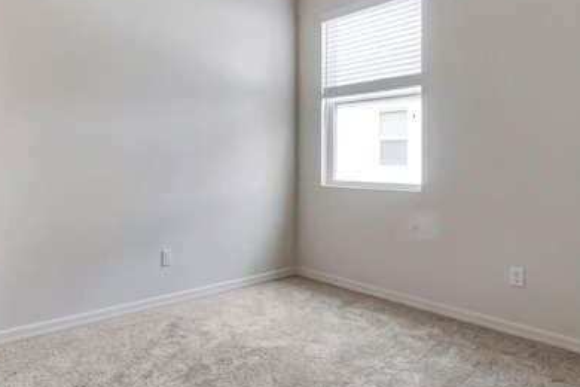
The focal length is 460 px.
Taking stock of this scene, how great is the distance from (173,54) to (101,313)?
199 centimetres

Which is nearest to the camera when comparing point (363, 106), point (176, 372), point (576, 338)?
point (176, 372)

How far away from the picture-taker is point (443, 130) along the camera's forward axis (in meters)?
3.45

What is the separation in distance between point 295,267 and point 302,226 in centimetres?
41

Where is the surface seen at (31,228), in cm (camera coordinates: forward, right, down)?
(283, -165, 22)

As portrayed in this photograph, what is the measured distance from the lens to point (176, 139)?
139 inches

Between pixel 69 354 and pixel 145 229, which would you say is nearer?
pixel 69 354

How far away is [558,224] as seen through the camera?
3001 mm

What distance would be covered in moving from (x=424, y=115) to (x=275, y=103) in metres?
1.40

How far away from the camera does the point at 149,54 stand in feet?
10.9

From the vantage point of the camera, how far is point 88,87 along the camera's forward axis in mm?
3005

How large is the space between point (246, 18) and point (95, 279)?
250 centimetres

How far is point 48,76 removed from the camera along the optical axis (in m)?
2.80

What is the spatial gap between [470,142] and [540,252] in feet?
2.66

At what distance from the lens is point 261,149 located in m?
4.21

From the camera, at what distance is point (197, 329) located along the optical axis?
10.1 ft

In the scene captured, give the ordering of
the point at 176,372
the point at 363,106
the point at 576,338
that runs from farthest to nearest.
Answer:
the point at 363,106 → the point at 576,338 → the point at 176,372

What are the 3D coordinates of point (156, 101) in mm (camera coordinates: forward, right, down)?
(3396, -1020, -701)

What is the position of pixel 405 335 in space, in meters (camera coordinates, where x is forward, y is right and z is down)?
(3.13, 0.72, 0.89)

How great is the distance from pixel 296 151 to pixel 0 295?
2.76 meters

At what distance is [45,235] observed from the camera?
9.49 feet

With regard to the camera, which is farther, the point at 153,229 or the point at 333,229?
the point at 333,229
